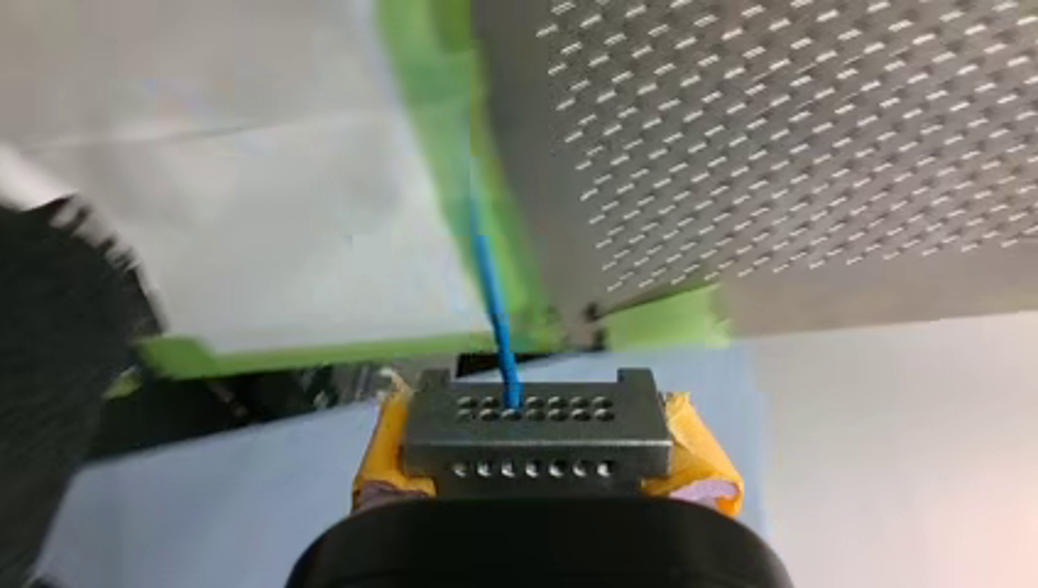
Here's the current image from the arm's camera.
<question>How long is the green tape at (672, 322) at its longest point, in centimetres?</question>
<answer>7.4 centimeters.</answer>
